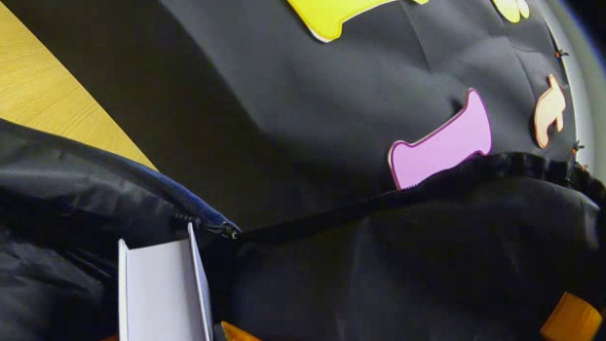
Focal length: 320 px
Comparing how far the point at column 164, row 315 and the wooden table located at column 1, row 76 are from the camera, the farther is the wooden table located at column 1, row 76.
